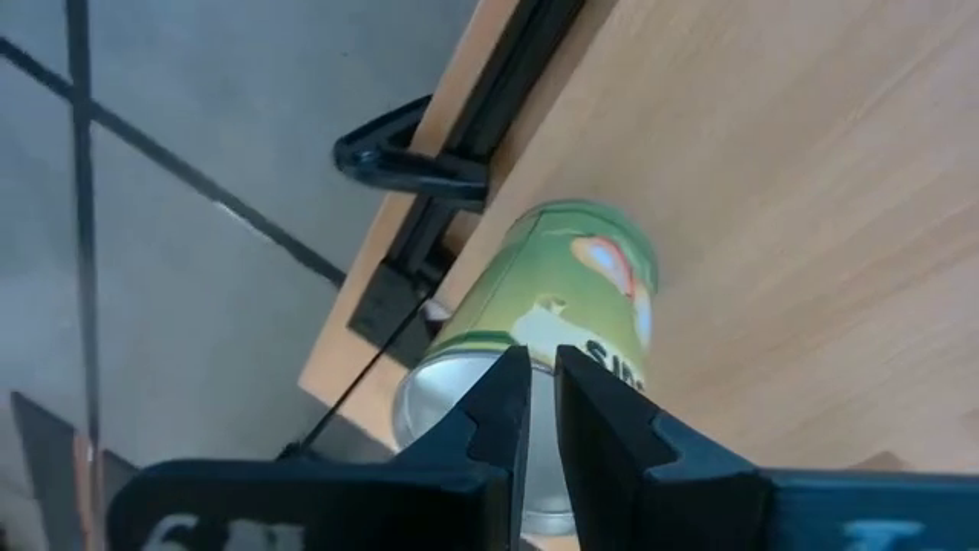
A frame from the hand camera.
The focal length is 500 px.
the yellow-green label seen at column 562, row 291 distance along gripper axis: 3.2 centimetres
